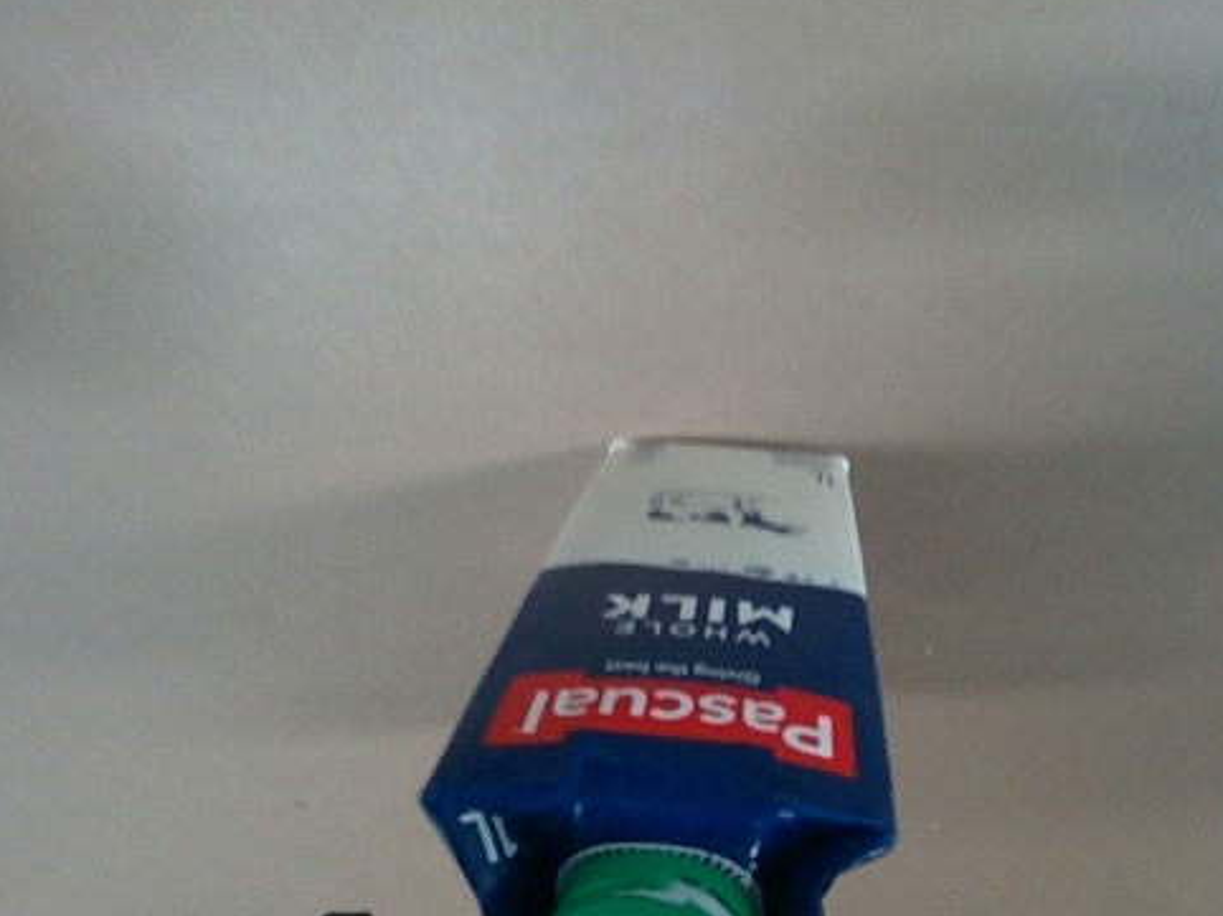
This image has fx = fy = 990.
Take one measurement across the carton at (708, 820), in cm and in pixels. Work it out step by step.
True size ~ 6.3 cm
Edge pixels: (430, 820), (894, 820)
Size in the image = 894 - 430 = 464 px
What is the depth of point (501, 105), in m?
0.262
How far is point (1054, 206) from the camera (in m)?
0.268
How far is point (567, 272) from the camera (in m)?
0.280
